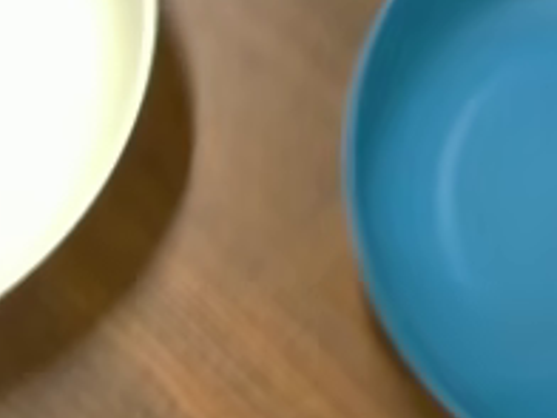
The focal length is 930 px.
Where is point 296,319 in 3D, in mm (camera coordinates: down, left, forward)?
(36, -7, 309)

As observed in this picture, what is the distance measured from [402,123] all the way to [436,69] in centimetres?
2.5

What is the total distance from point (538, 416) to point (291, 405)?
8.4 centimetres

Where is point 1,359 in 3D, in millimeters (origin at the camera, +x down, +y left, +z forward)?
(45, 80, 300)

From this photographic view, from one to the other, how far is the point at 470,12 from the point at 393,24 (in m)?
0.042

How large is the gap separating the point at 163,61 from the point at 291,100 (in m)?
0.043

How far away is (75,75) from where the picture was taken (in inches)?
12.62

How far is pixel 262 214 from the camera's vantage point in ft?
1.036

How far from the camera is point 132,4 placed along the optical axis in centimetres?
30.9

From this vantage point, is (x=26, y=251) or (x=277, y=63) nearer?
(x=26, y=251)

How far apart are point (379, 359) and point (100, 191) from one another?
0.340 ft

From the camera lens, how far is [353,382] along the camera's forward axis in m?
0.307

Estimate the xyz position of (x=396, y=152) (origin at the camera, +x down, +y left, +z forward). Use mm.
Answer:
(-20, -41, 320)

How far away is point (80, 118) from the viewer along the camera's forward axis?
12.50 inches

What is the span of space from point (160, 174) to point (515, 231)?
0.121m

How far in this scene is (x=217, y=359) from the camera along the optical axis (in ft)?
0.999

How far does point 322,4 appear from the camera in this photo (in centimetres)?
33.4

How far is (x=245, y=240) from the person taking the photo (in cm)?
31.4

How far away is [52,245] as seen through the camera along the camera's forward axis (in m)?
0.290
